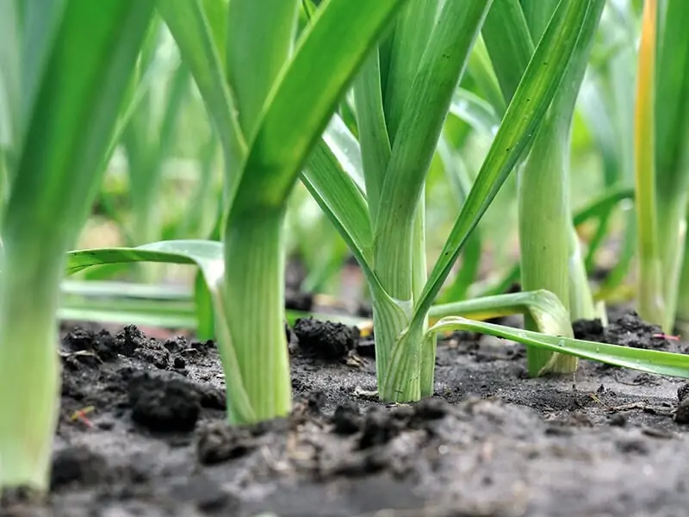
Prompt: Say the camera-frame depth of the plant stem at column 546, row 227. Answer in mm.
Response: around 721 millimetres

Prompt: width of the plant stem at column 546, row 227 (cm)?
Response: around 2.8 centimetres

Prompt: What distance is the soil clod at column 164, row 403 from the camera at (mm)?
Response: around 543 millimetres

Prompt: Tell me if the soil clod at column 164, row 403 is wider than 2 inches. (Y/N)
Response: N

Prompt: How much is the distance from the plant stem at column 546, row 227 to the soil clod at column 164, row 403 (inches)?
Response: around 11.0 inches

